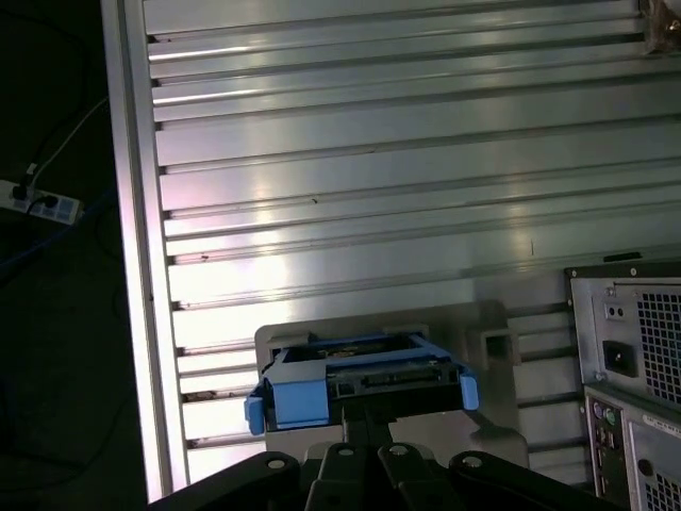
> The point at (101,130) and the point at (393,101): which one is nearer to the camera? Reply in plain English.
The point at (393,101) sits closer.
> Estimate depth: the point at (321,91). A rough figure will do. Reply in plain English.
375 millimetres or so.
> Has the point at (569,48) got more than 230 millimetres of space between it and the camera? (Y/N)
Y
> If I'm looking through this camera, how far away is the point at (408,251)? A rough figure will do. Reply in plain English.
371 millimetres or so.
> Depth-wise, the point at (331,330) or the point at (78,51): which comes first? Reply in plain English.
The closer one is the point at (331,330).
